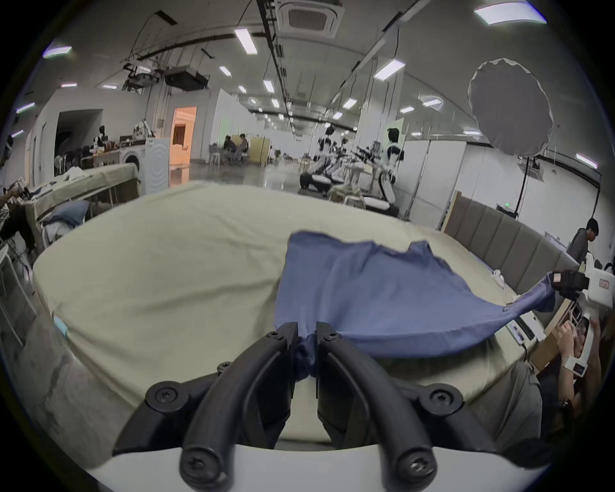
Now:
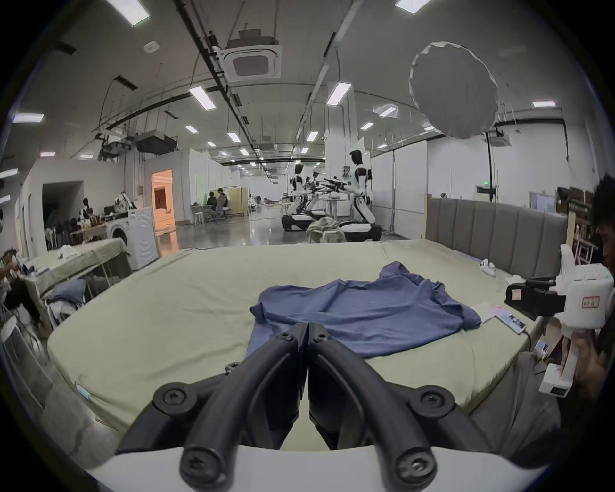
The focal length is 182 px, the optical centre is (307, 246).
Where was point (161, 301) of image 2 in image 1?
[173, 224]
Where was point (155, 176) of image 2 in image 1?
[178, 112]
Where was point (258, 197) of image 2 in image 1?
[277, 151]
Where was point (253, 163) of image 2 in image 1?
[281, 116]
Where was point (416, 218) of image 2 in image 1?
[434, 212]
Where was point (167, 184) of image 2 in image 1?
[189, 121]
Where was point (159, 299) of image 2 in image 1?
[171, 222]
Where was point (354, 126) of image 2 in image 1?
[395, 106]
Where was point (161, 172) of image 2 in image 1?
[185, 108]
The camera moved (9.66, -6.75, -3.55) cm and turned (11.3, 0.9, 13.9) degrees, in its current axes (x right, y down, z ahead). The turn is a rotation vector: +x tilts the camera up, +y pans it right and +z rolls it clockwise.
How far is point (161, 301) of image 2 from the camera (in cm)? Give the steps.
Match in image 1: (173, 224)
Lens distortion: too large to triangulate
Depth ≈ 46.7 cm
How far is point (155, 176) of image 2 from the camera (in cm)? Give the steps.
Match in image 1: (178, 112)
Lens distortion: too large to triangulate
Depth ≈ 550.4 cm
